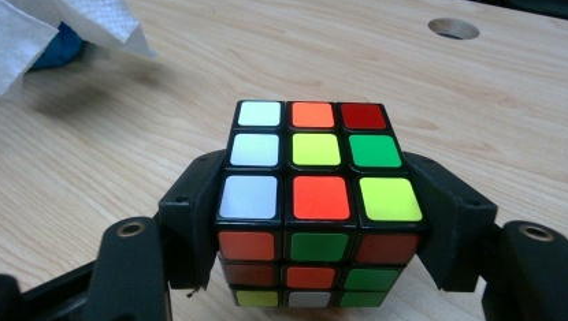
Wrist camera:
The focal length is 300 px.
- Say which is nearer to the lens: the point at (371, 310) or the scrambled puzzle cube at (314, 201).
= scrambled puzzle cube at (314, 201)
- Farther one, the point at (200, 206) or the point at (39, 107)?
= point at (39, 107)
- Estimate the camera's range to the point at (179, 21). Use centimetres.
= 31.6
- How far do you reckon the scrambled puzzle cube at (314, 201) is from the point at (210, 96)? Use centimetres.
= 18.1
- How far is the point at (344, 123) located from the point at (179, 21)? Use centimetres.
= 29.5
